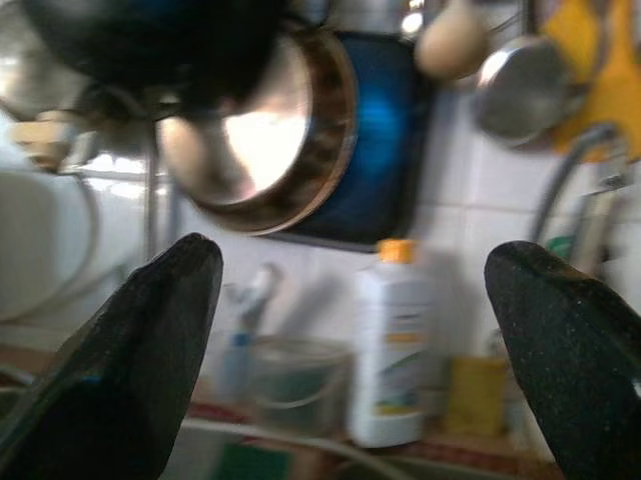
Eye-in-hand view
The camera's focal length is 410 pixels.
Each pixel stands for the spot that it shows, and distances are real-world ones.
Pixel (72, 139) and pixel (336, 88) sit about 26.3 centimeters from each other.
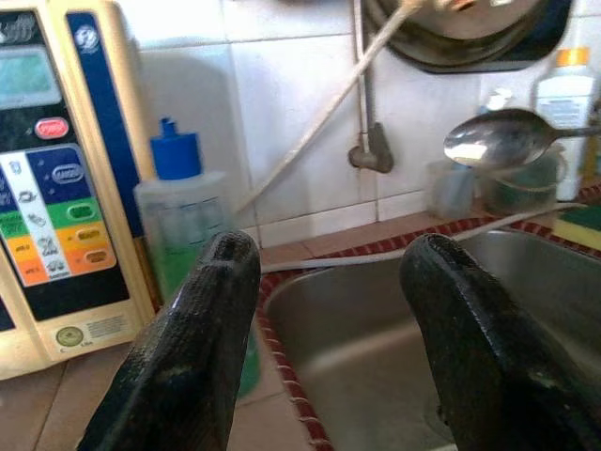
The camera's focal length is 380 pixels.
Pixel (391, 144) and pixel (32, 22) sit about 44.1 centimeters from each other.
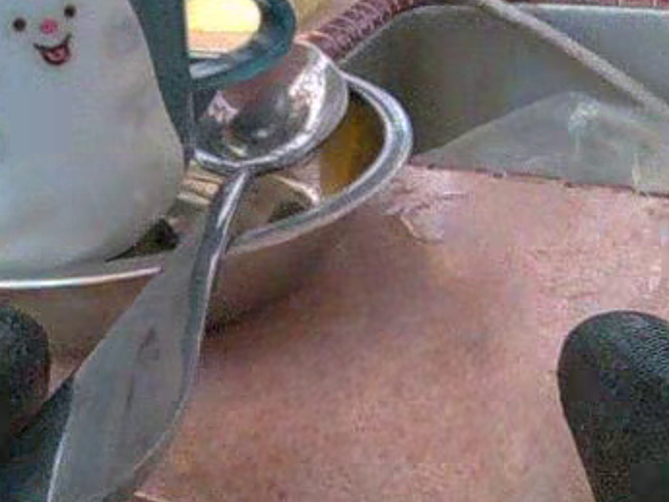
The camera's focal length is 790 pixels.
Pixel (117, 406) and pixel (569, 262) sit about 13.0 centimeters from each other.
